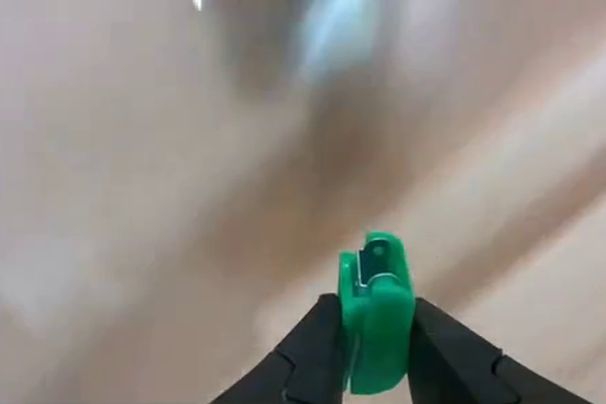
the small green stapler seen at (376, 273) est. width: 1.4 cm
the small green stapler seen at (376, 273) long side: 3.6 cm
